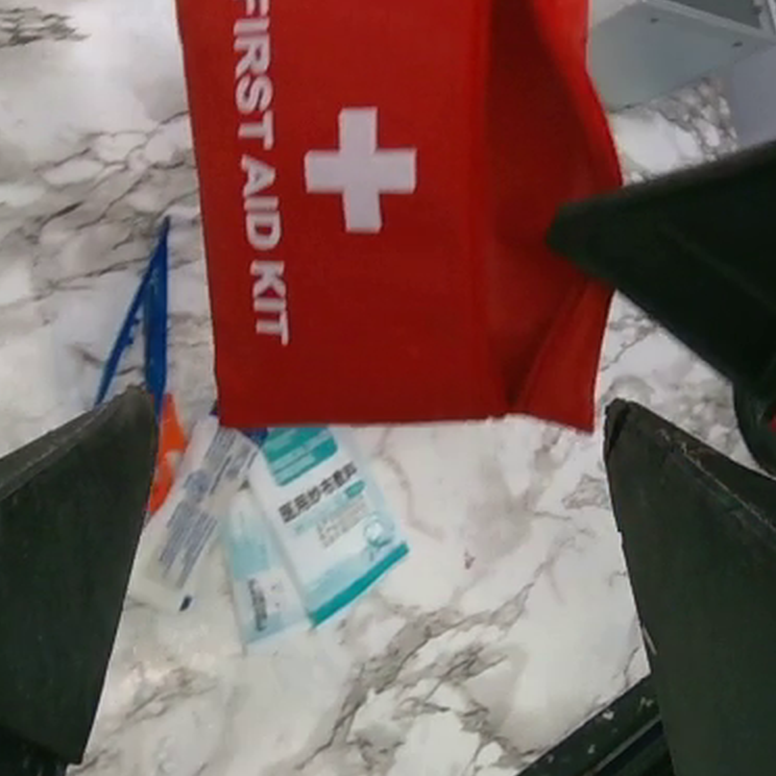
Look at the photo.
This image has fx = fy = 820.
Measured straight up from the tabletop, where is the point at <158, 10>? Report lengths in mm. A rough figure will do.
0
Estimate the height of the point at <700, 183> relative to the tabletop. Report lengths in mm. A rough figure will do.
212
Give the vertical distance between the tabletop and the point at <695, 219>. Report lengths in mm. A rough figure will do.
207
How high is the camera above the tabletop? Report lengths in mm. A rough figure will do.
315
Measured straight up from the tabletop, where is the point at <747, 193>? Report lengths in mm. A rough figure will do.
222
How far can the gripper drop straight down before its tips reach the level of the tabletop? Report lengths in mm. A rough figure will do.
195
